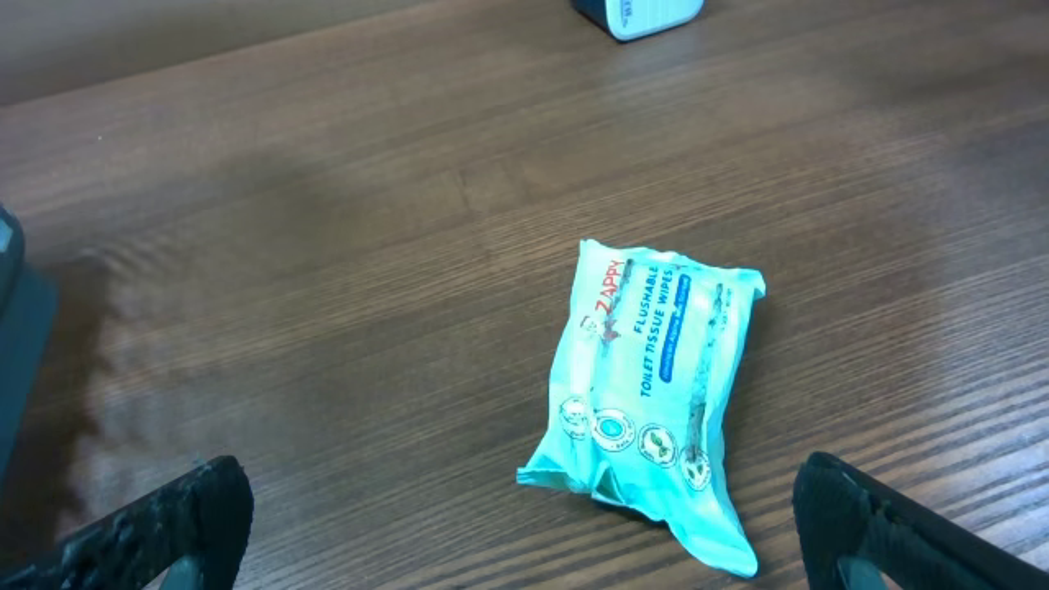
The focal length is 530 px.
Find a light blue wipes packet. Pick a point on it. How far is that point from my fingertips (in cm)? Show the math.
Where the fingertips would meet: pixel (521, 484), depth ≈ 9.5 cm
Light blue wipes packet: pixel (649, 349), depth ≈ 19.1 cm
Forward = object depth - fingertip depth = 19.1 - 9.5 = 9.6 cm
Right of the fingertips ≈ 4.5 cm
Down from the fingertips ≈ -1.5 cm
Distance = √(forward² + right² + down²) = √(9.6² + 4.5² + (-1.5)²) = 10.7 cm
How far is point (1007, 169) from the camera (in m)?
0.280
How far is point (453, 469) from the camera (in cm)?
20.6
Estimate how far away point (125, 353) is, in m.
0.264
